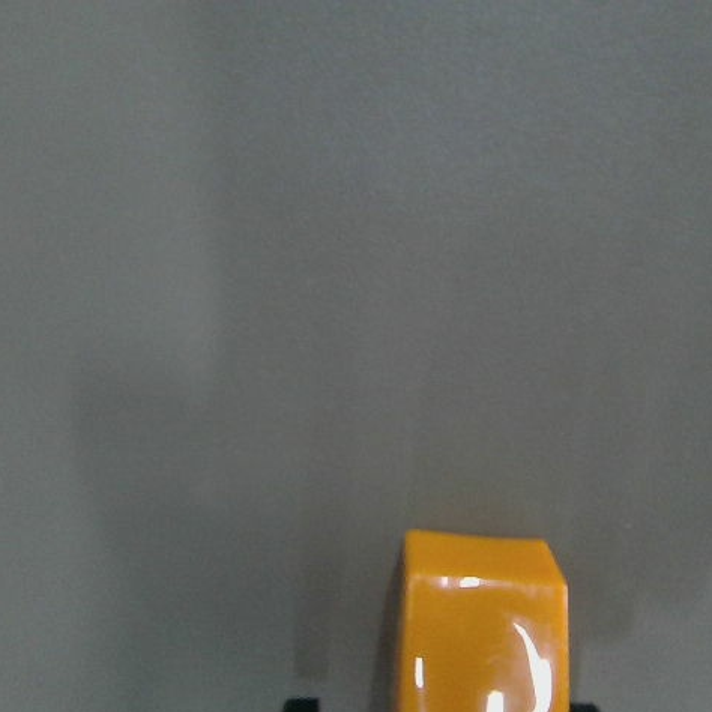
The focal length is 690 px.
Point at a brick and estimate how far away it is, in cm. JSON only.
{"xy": [485, 633], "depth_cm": 13.1}
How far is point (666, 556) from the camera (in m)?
0.154
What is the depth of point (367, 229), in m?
0.141
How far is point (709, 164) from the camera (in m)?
0.139
